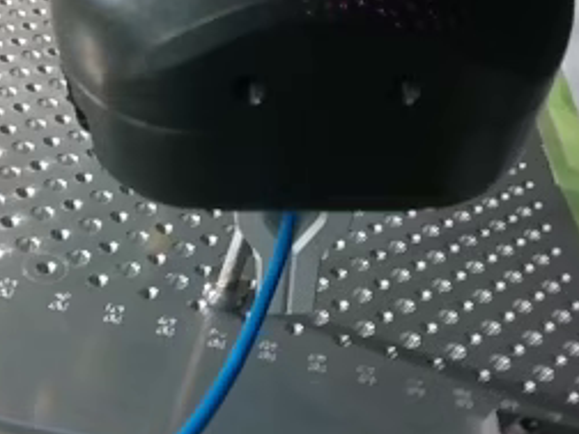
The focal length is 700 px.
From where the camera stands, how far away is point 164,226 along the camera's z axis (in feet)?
0.99

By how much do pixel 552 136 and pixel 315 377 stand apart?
304 millimetres

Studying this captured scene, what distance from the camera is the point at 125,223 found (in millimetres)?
293

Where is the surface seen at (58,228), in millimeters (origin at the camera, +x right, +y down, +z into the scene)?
(-94, 5, 279)

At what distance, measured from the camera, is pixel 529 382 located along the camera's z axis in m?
0.30

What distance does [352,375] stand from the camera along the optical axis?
0.880 ft

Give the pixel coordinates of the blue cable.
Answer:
(235,366)

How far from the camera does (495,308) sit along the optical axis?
0.33 metres

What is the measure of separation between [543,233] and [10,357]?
11.25 inches

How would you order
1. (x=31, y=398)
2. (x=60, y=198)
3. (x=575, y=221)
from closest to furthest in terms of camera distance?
1. (x=31, y=398)
2. (x=60, y=198)
3. (x=575, y=221)

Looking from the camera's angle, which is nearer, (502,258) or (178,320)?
(178,320)

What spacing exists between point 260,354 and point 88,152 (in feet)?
0.44

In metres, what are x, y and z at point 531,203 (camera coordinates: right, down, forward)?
(0.138, -0.007, 0.413)

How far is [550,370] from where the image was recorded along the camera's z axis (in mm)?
306

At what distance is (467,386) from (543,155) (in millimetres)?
228

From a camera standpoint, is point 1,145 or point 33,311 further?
point 1,145

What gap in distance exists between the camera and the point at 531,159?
1.492 ft

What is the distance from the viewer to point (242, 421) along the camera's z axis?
0.24 meters
